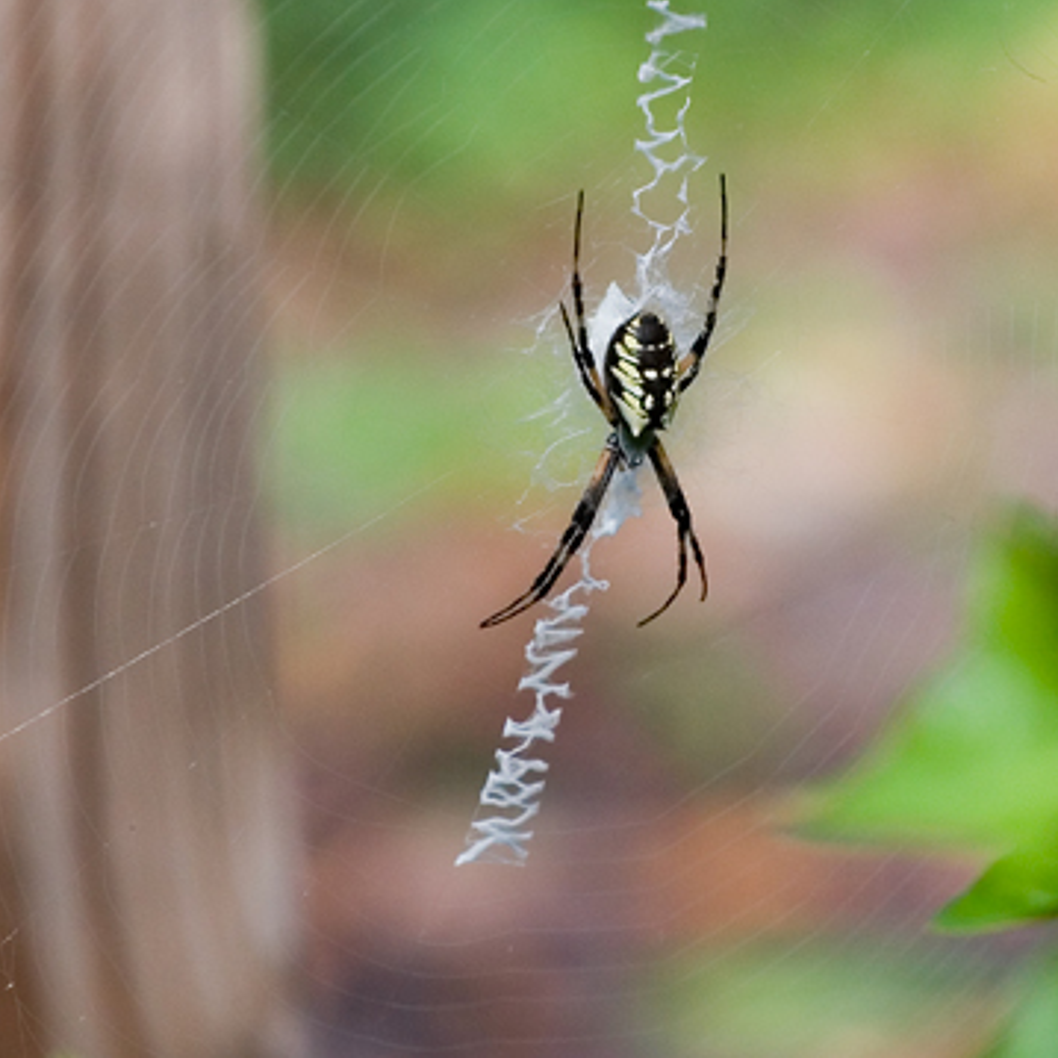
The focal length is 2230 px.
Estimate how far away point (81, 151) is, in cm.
30.7
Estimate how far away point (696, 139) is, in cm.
36.0
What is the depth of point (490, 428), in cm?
35.8
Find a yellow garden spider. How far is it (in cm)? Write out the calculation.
Location: (629, 417)
Endpoints: (540, 599), (723, 175)
Apparent size = sqrt((723 - 540)**2 + (599 - 175)**2) = 462 px
True size ~ 6.5 cm
Distance from the camera = focal length * true size / apparent size = 2230 * 6.5 / 462 = 31.4 cm
